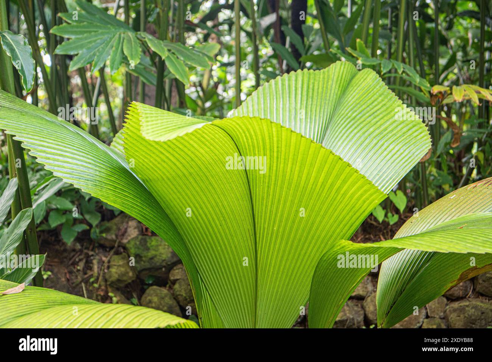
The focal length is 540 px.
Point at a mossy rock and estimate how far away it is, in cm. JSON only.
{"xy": [152, 257], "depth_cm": 306.2}
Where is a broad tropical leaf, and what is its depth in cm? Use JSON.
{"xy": [346, 119], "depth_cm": 179.8}
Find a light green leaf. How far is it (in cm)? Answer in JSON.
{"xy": [238, 213], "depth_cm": 161.6}
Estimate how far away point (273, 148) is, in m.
1.515
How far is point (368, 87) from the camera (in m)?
1.812
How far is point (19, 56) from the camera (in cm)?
195.7
